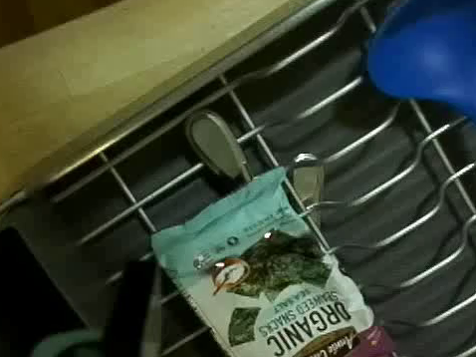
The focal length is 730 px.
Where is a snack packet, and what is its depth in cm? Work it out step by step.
Location: (269, 289)
Endpoints: (213, 331), (332, 256)
Size in pixels = sqrt((332 - 213)^2 + (331 - 256)^2) = 141 px
Actual size ≈ 8.0 cm
Distance = focal length * actual size / size in pixels = 730 * 8.0 / 141 = 41.4 cm
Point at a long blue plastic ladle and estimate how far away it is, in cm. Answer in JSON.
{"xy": [432, 45], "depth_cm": 42.0}
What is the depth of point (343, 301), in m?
0.421
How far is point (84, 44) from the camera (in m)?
0.477
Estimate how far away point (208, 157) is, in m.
0.436
